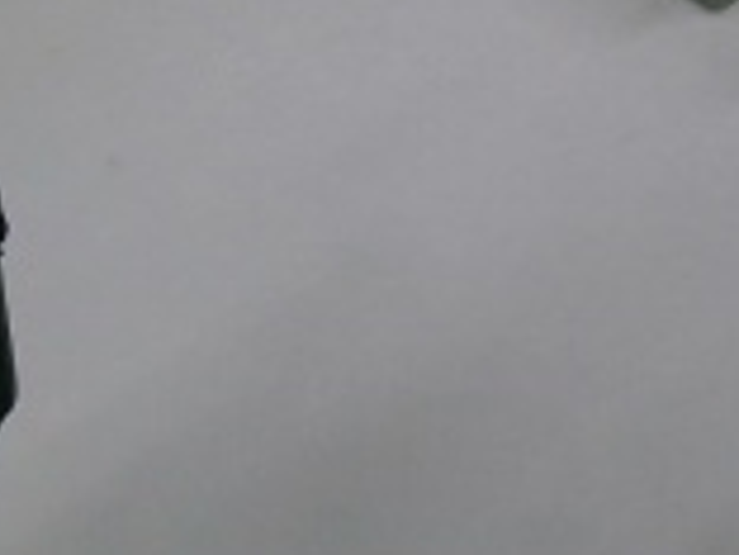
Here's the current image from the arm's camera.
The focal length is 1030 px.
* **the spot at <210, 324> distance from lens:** 20.2 cm
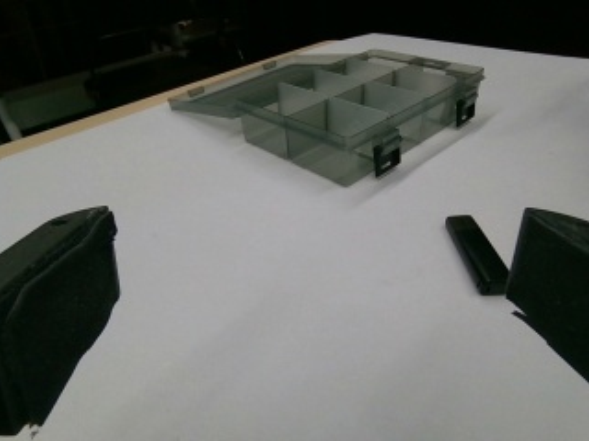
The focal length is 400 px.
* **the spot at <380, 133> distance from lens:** 29.1 cm
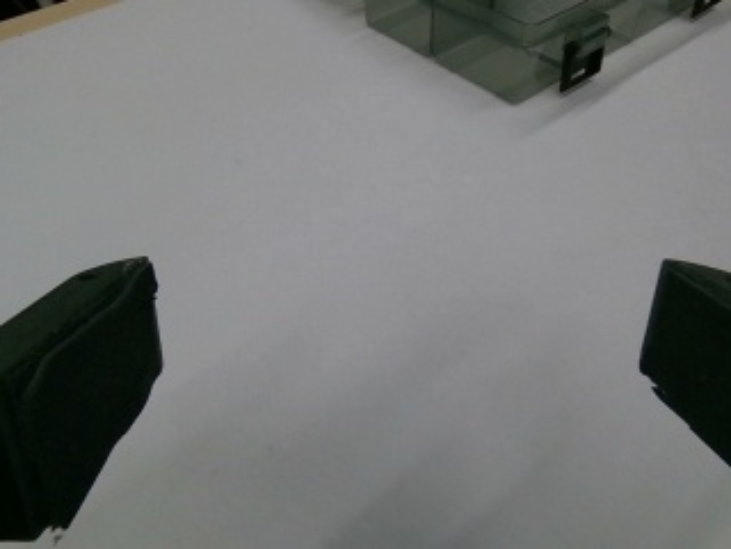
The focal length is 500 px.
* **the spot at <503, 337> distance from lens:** 16.8 cm
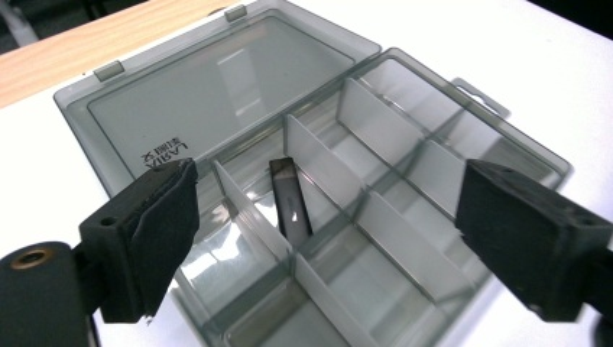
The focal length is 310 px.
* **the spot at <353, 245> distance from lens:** 18.2 cm
